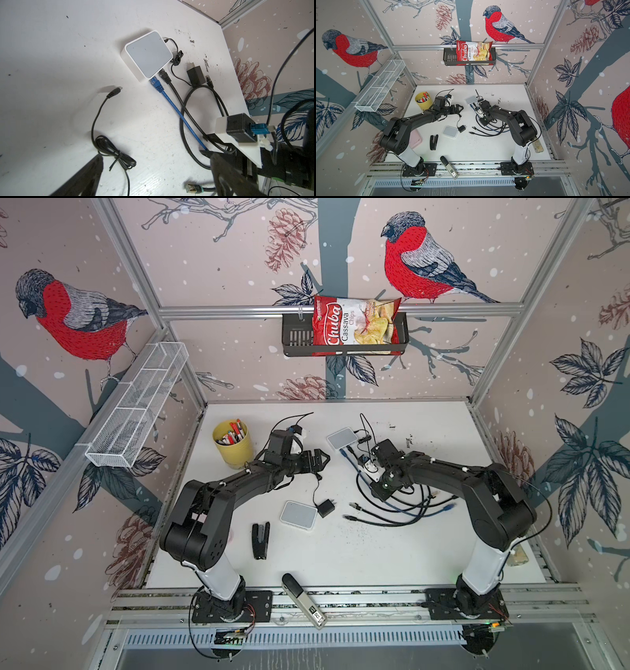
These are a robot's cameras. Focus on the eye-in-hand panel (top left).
To be level with the white switch at <147, 54>, the gripper must still advance 16.4 centimeters.
The gripper's vertical error to the loose barrel plug at <115, 92>, expressed in its own frame, is 1.7 centimeters up.
The forward offset of the black plug at <165, 77> from the gripper's fingertips along the tool axis is 17.6 centimeters.
The along-axis distance from the fingertips to the loose barrel plug at <115, 92> works out to 9.3 centimeters.
To grasp the black plug at <165, 77>, the jaws have to slide right.
